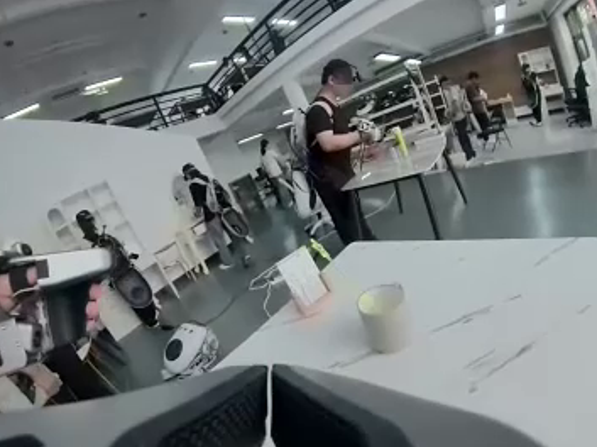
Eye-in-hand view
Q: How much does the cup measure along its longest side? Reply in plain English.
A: Measured end to end, the cup is approximately 4.7 inches.
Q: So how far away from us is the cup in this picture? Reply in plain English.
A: The distance between the lens and the cup is 15.1 inches.
